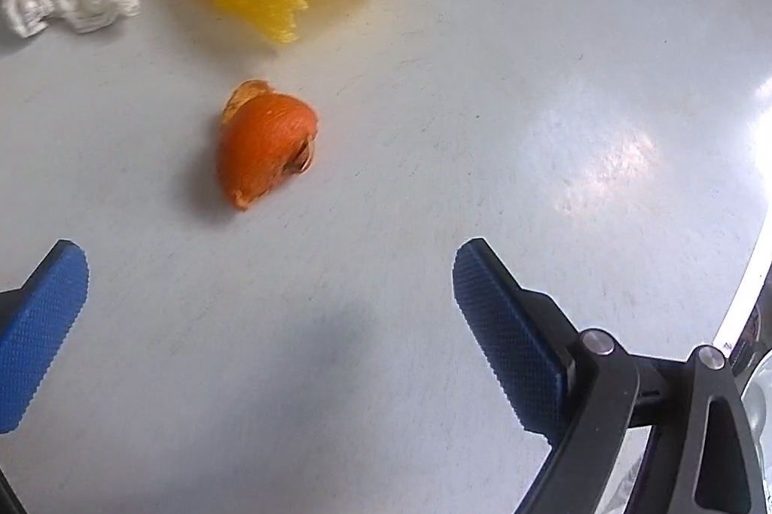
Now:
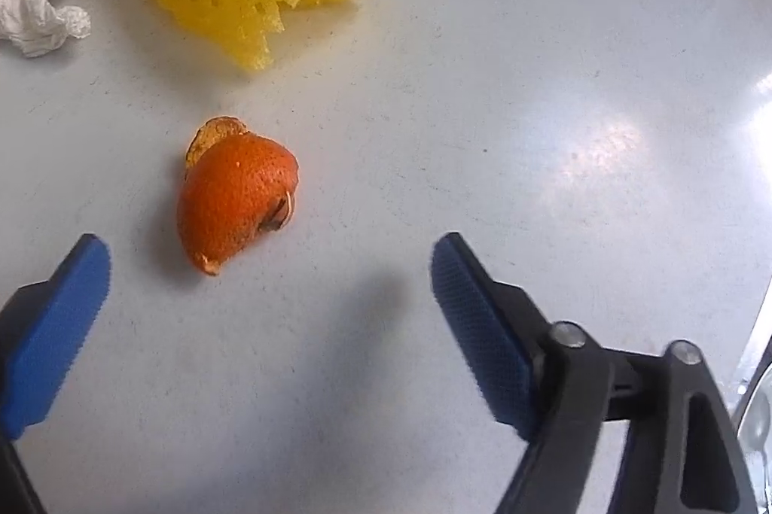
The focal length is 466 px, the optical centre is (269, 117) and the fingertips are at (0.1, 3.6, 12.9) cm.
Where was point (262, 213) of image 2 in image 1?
[288, 154]
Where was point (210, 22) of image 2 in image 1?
[245, 2]
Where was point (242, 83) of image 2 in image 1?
[270, 56]
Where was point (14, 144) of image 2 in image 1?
[67, 107]
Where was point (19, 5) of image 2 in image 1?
out of view
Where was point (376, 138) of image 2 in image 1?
[385, 103]
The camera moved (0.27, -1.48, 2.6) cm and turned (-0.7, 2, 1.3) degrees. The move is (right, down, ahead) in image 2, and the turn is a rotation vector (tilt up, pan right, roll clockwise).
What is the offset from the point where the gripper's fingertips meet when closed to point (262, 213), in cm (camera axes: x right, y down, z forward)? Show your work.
In image 1: (288, 154)
Lens distortion: small
With the camera's turn undone = (288, 154) rotated by (0.7, -2, -1.3) degrees = (272, 148)
Parallax in y = 148 − 213 = -65 px
Pixels from centre = 148 − 117 = 31 px
Depth = (focal length × move down − pixels from centre × move ahead) / parallax = (466 × (-1.48) − 31 × 2.6) / (-65) = (-689.68 − 80.6) / (-65) = -770.28 / (-65) = 11.9 cm
Right of the camera = (x − centre x) × depth / focal length = (262 − 269) × 11.9 / 466 = -0.2 cm
Down from the camera = (y − centre y) × depth / focal length = (213 − 117) × 11.9 / 466 = 2.5 cm
Offset = (right, down, depth) − fingertips = (-0.2, 2.5, 11.9) − (0.1, 3.6, 12.9) = (-0.3, -1.1, -1.0) cm
Would closing now pinch that exact spot? maybe
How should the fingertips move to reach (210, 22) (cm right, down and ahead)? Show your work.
In image 1: (245, 2)
Lens distortion: small
With the camera's turn undone = (245, 2) rotated by (0.7, -2, -1.3) degrees = (226, -4)
Parallax in y = -4 − 22 = -26 px
Pixels from centre = -4 − 117 = -121 px
Depth = (focal length × move down − pixels from centre × move ahead) / parallax = (466 × (-1.48) − (-121) × 2.6) / (-26) = (-689.68 − (-314.6)) / (-26) = -375.08 / (-26) = 14.4 cm
Right of the camera = (x − centre x) × depth / focal length = (210 − 269) × 14.4 / 466 = -1.8 cm
Down from the camera = (y − centre y) × depth / focal length = (22 − 117) × 14.4 / 466 = -2.9 cm
Offset = (right, down, depth) − fingertips = (-1.8, -2.9, 14.4) − (0.1, 3.6, 12.9) = (-1.9, -6.5, 1.5) cm
Would closing now pinch that exact spot? no
